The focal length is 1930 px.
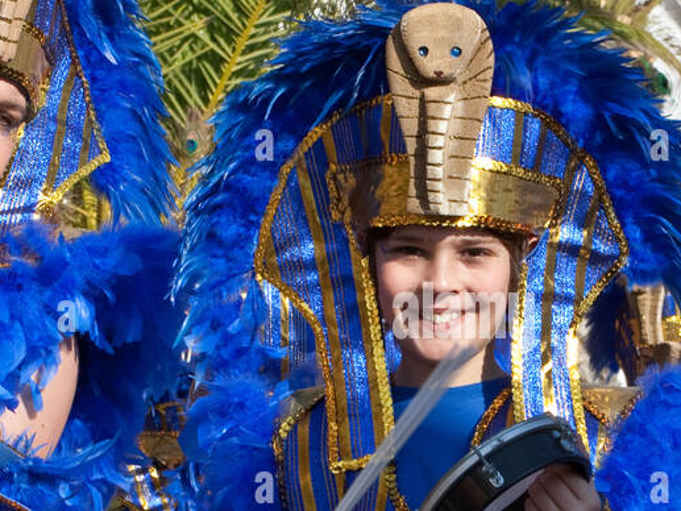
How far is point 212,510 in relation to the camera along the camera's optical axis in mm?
3156

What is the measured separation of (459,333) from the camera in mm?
2948

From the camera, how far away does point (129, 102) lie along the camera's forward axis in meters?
3.25

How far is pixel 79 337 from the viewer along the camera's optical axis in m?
3.11

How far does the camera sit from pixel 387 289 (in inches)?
118

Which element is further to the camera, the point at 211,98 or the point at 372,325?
the point at 211,98

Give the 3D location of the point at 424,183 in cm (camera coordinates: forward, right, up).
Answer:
(292, 13, 11)

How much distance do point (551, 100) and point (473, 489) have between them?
0.80 metres

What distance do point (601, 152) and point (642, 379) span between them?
0.37 meters

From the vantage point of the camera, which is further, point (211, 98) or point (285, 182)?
point (211, 98)

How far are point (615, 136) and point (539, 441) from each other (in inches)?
28.7

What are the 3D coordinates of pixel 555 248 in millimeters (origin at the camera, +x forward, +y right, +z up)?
(3007, 335, 12)

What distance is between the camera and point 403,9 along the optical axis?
310 centimetres

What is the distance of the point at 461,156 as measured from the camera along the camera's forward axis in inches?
115

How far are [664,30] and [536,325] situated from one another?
12.6 metres

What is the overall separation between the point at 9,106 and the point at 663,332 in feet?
9.85

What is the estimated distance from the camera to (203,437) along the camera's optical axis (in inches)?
128

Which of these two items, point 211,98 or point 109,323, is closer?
point 109,323

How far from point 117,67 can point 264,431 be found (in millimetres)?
656

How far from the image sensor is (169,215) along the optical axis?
11.5 feet

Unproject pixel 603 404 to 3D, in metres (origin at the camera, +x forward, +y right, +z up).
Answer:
(3.01, 0.41, -0.23)
